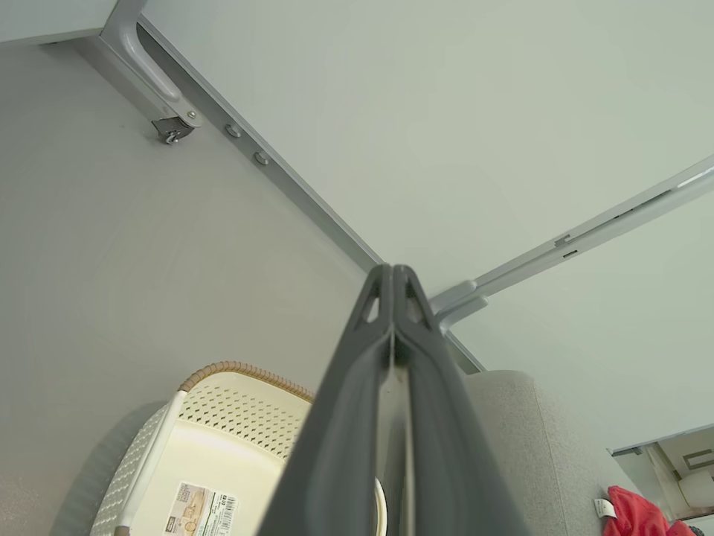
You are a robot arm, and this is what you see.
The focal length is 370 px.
Determine whether the point at (x=637, y=514) is positioned farther from the camera than the spot at pixel (x=542, y=356). Write 1 for yes and 0 for no.
Answer:
0
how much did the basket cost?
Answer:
can't tell from the photo
Estimate the camera's range to the basket at (x=203, y=439). Use centimetres. A rough figure will do.
Answer:
about 50 cm
Tell me the distance between the basket at (x=203, y=439) and the point at (x=637, y=514). Use centimetres. A rough figure will do.
Answer:
about 64 cm
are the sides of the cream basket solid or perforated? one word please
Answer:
perforated
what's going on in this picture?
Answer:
a gray two-fingered gripper points toward a cream plastic basket with a label inside, next to a gray padded surface with some red fabric on the right, and pale panels with metal rails behind.
